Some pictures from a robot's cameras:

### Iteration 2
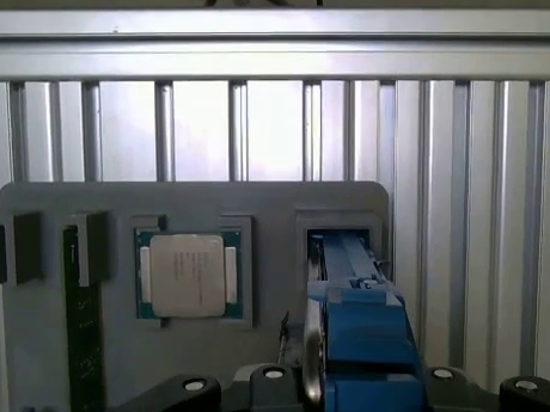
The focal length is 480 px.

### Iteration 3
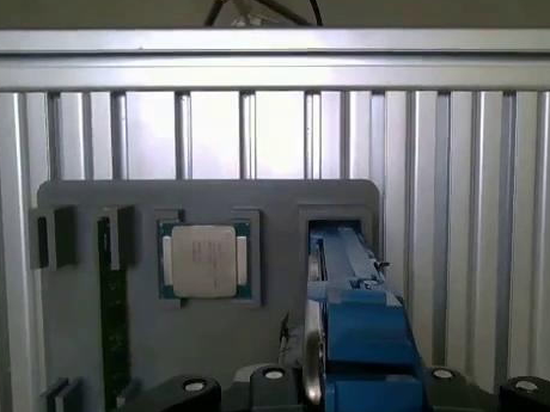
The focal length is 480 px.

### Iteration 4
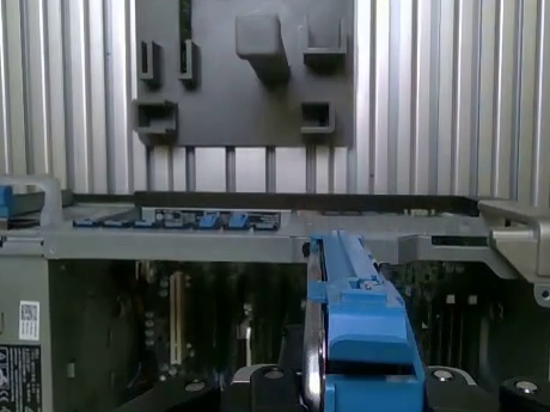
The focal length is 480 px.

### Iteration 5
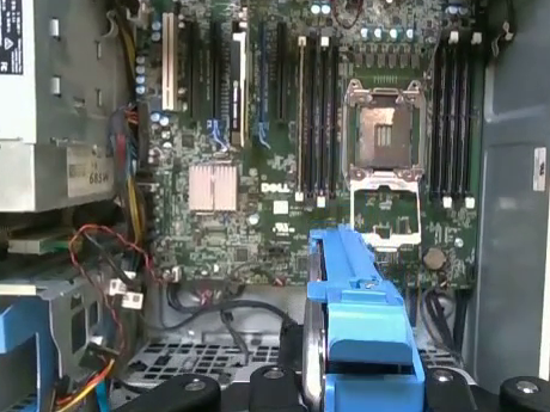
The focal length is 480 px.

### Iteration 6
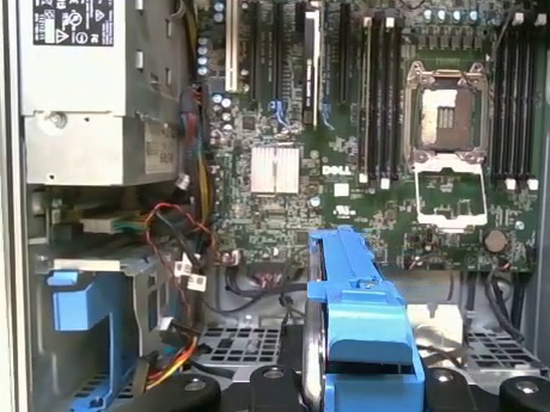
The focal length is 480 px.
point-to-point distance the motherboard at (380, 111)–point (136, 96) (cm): 21.9
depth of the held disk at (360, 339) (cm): 10.3
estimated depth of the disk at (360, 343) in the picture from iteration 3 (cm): 11.5
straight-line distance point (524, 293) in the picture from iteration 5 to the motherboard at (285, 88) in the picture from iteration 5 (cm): 26.4
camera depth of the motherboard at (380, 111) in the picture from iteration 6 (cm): 43.1
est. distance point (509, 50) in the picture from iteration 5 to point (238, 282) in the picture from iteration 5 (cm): 32.0
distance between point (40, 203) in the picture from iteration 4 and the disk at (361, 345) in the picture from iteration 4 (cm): 32.0
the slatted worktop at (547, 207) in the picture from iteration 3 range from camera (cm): 28.1
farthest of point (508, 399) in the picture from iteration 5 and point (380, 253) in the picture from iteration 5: point (380, 253) in the picture from iteration 5
